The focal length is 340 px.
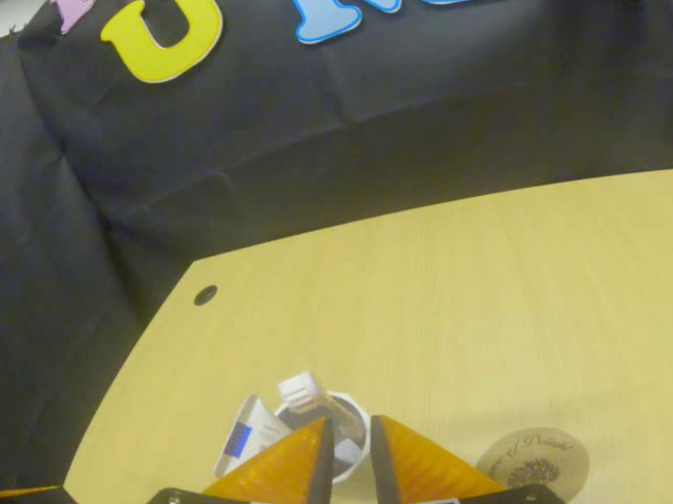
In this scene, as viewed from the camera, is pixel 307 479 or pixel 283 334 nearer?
pixel 307 479

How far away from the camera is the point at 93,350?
0.895m

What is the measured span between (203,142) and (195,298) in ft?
1.204

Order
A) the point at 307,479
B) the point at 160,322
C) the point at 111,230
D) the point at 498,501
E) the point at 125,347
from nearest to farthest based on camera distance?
the point at 498,501
the point at 307,479
the point at 160,322
the point at 111,230
the point at 125,347

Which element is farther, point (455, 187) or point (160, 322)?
point (160, 322)

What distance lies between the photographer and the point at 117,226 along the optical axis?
2.786 feet

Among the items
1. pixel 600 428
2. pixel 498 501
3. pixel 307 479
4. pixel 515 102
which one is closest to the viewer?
pixel 498 501

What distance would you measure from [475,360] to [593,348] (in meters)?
0.118

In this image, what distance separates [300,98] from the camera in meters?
0.500

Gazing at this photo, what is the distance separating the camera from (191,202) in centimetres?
71.4

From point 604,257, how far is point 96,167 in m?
1.105

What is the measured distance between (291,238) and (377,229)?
20.5 cm

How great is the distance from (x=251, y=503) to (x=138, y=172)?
2.762ft

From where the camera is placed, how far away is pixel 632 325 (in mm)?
217

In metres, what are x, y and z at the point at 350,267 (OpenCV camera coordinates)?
(0.021, 0.027, 0.507)

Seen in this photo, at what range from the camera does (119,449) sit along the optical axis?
0.363 metres

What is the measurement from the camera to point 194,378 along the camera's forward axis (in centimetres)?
42.7

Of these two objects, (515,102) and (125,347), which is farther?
(125,347)

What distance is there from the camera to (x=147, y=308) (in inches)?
42.94

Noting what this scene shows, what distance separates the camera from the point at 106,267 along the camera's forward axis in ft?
3.234

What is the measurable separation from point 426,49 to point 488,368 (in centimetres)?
47.6

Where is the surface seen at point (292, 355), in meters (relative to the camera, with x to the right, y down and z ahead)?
(-0.055, 0.143, 0.387)

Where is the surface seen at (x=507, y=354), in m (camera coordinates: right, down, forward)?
(0.161, 0.107, 0.268)
